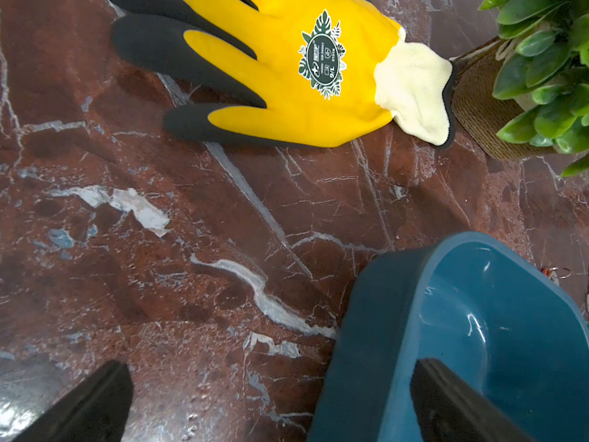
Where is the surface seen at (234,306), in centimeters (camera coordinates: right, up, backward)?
(-3.4, -4.5, -16.8)

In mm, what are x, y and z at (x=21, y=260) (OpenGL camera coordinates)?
(-123, -17, -124)

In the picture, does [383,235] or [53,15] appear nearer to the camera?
[53,15]

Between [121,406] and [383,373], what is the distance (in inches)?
4.29

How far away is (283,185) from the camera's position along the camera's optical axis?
0.190m

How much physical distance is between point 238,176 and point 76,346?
11.3 cm

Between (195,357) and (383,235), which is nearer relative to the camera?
(195,357)

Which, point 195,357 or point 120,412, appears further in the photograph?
point 195,357

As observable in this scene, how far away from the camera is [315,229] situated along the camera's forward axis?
0.198 metres

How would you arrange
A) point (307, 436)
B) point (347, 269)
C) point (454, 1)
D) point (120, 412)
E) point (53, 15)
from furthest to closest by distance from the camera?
point (454, 1) → point (347, 269) → point (307, 436) → point (53, 15) → point (120, 412)

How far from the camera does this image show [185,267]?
0.515 feet

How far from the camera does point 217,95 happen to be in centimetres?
17.3

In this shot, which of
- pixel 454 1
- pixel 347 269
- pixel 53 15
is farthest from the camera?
pixel 454 1

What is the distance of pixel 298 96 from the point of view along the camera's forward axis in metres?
0.175

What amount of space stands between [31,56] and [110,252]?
97 mm

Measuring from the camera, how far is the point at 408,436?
21.3 centimetres

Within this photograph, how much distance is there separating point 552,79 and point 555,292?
12.8cm

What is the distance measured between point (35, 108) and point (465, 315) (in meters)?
0.310

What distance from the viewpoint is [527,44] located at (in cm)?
17.9

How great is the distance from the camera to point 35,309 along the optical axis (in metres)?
0.125

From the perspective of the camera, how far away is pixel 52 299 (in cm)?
12.8

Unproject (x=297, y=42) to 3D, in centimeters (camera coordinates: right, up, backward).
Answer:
(0.1, 9.9, -17.2)
